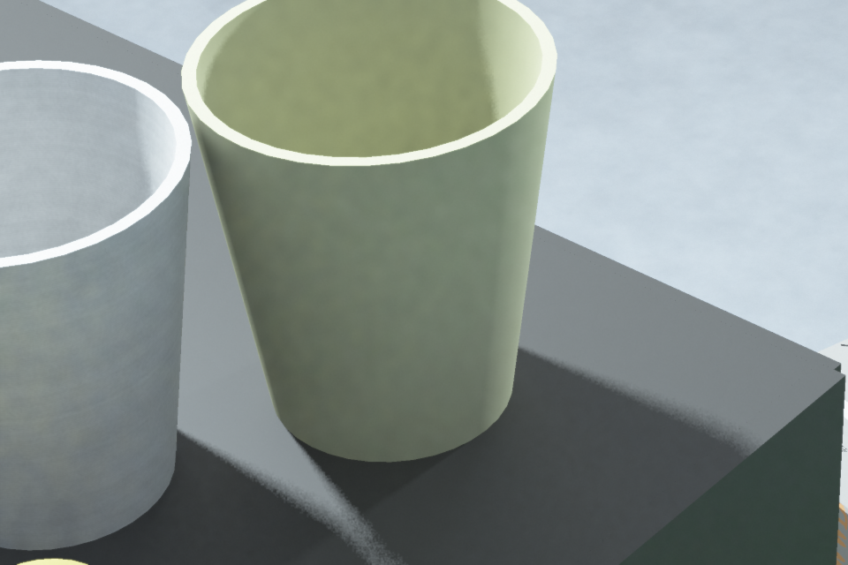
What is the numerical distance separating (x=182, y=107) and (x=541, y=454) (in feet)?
0.57

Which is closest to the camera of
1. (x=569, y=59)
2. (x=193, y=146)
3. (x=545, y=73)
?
(x=545, y=73)

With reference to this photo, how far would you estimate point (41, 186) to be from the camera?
596mm

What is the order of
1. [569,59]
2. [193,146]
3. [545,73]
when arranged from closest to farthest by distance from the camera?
1. [545,73]
2. [193,146]
3. [569,59]

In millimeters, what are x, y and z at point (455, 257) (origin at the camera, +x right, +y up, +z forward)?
(6, 5, 562)

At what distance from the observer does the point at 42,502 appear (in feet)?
1.87

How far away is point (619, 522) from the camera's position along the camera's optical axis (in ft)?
1.90

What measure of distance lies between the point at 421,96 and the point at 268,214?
0.07 metres

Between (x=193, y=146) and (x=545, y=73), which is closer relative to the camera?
(x=545, y=73)

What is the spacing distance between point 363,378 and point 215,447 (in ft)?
0.15

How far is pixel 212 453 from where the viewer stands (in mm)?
603

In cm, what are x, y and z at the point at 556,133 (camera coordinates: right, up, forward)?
(11.8, 13.2, 242.9)

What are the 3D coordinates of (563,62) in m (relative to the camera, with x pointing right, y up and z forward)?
(0.128, 0.203, 2.527)

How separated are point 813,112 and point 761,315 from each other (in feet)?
1.01

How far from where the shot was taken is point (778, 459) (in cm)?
60.4

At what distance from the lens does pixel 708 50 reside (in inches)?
99.64

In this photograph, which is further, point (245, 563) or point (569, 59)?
point (569, 59)

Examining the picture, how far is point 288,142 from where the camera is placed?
2.002 feet

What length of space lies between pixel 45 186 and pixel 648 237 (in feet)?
5.63

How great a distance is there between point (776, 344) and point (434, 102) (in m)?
0.10

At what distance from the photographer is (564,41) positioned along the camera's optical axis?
2557 mm

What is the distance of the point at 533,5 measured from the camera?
2614 millimetres
